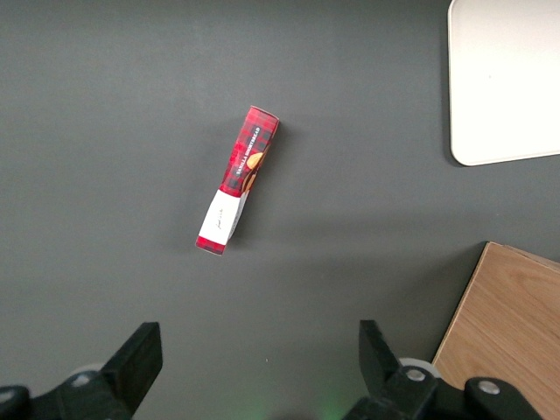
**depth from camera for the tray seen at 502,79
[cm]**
53.2

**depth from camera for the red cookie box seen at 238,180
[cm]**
45.5

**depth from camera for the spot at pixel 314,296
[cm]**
60.2

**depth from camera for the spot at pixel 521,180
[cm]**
56.7

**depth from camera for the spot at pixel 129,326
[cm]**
60.6

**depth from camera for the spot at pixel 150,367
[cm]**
13.8

